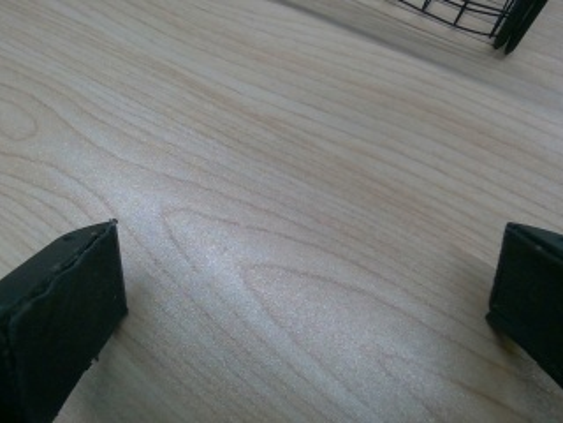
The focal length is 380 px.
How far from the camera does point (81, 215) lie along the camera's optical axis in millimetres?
107

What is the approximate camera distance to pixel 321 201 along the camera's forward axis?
11.0 centimetres

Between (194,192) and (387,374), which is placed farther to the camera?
(194,192)

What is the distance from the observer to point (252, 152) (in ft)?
0.385

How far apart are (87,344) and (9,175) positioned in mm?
73

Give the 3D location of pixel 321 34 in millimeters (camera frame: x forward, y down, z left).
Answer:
(142, -66, -15)

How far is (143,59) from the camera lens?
0.136 metres

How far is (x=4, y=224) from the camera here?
0.106 metres

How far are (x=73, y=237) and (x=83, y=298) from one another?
1.3 centimetres

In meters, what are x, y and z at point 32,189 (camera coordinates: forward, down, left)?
(0.111, -0.007, 0.074)

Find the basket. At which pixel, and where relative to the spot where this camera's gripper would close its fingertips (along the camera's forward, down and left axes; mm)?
(472,18), offset (33, -80, -66)

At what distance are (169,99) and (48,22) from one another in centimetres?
6.6

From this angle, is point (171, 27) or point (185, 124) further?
point (171, 27)

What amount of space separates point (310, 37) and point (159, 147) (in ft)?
0.228

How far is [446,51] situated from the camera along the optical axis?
0.138m

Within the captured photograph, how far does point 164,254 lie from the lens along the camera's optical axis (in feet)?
0.335

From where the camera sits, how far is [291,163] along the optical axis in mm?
116

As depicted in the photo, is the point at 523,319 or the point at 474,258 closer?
the point at 523,319
